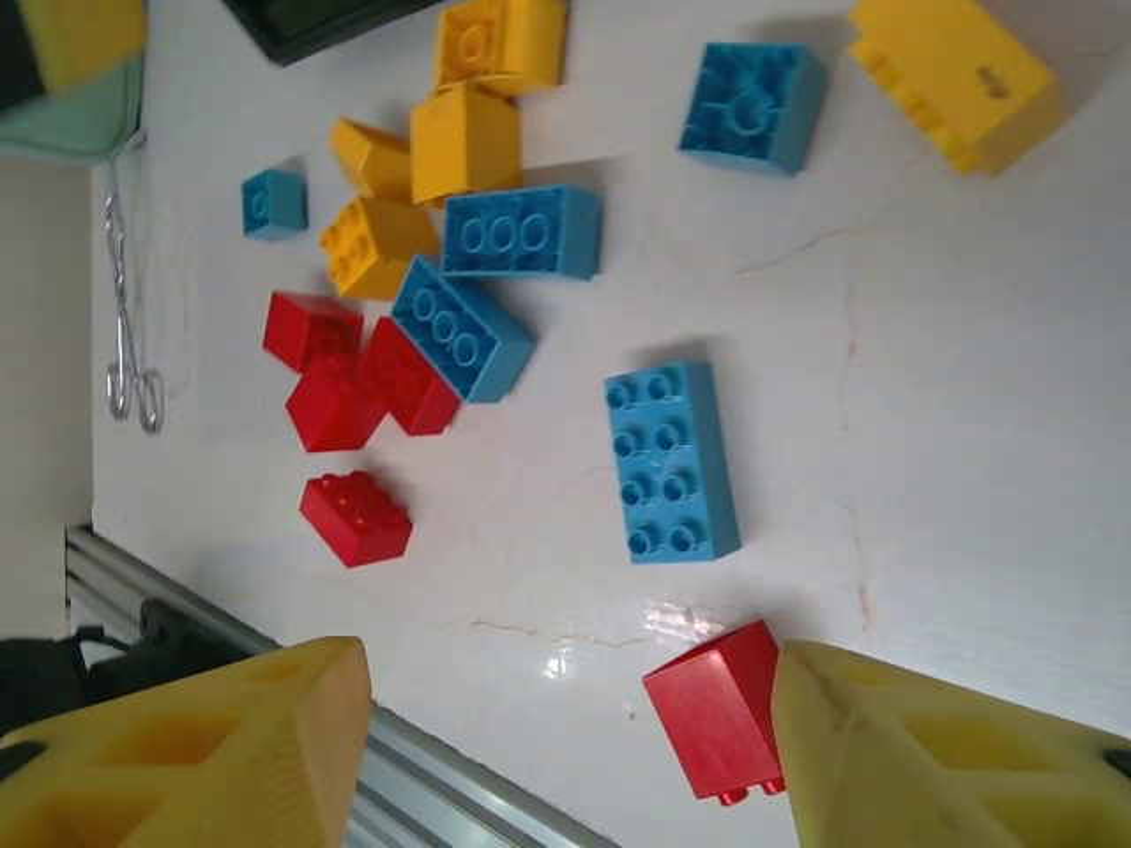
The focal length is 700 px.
- The blue two-by-four at column 672, row 463: how wide?
[A] 35 mm
[B] 76 mm
[C] 347 mm
[D] 162 mm
- A
- What's the real length of the blue two-by-four at column 672, row 463, longest dimension?
[A] 41 mm
[B] 62 mm
- B
- what is distance of the red brick at column 721, row 712 to the camera
[A] 137 mm
[B] 200 mm
- B
